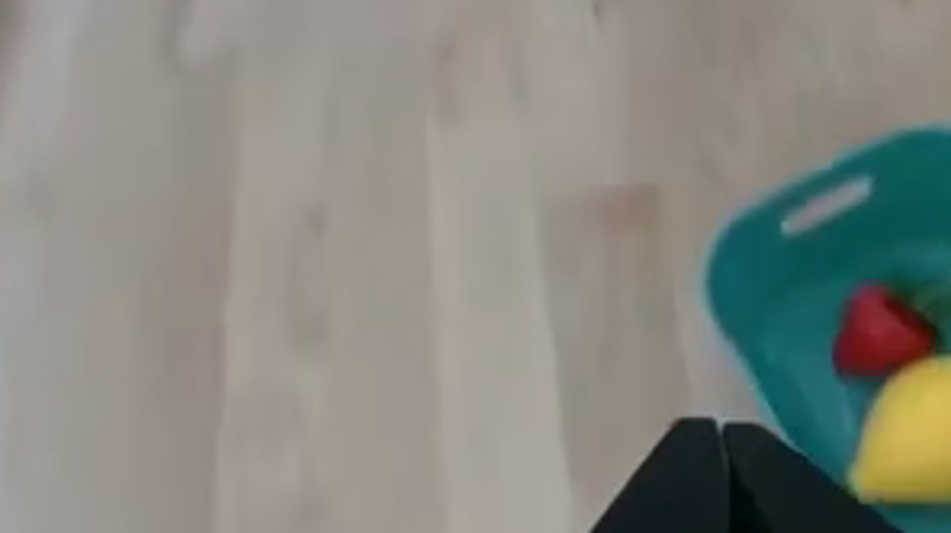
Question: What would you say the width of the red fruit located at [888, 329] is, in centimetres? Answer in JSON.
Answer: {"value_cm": 3.1}

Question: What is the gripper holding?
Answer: Nothing that can be seen

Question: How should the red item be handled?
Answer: Grip it gently from above

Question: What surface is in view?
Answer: Pale wood-look planks

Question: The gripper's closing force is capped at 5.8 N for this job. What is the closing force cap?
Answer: The closing force is capped at 5.8 N.

